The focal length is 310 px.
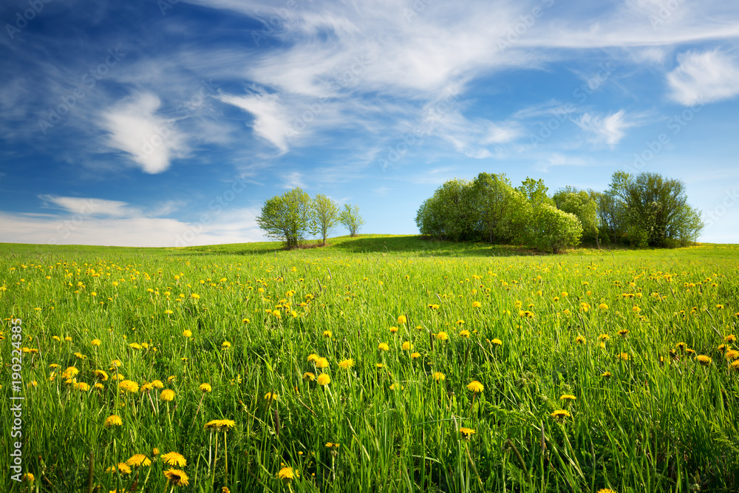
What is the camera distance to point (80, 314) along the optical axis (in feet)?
12.3

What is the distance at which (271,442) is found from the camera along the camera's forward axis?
5.43 feet

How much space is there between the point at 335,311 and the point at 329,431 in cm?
198

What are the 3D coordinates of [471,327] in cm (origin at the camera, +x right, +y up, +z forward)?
(104, -83, 319)

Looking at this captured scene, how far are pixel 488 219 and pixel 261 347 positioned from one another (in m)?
45.6

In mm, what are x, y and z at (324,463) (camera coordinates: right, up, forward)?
(-220, -1069, 1533)

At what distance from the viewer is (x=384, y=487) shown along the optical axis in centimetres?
127

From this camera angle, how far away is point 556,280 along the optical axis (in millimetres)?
6367

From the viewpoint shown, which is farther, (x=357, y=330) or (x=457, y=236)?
(x=457, y=236)

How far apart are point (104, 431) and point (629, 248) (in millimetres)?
59386

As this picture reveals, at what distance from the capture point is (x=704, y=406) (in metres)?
1.78

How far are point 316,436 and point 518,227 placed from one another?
4517cm

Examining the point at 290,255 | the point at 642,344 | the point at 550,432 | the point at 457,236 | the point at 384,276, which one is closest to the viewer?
the point at 550,432

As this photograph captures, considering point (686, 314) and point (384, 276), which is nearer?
point (686, 314)

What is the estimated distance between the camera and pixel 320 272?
7492mm

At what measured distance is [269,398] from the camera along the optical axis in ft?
5.54

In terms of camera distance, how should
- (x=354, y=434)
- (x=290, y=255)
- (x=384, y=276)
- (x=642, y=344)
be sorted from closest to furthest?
1. (x=354, y=434)
2. (x=642, y=344)
3. (x=384, y=276)
4. (x=290, y=255)

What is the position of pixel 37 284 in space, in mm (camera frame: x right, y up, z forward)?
(-5918, -671, 5551)

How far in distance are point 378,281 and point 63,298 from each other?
502 centimetres

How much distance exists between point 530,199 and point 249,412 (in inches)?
1771

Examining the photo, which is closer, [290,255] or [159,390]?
[159,390]

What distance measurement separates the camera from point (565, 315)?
11.6 feet

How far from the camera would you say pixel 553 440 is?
158 cm
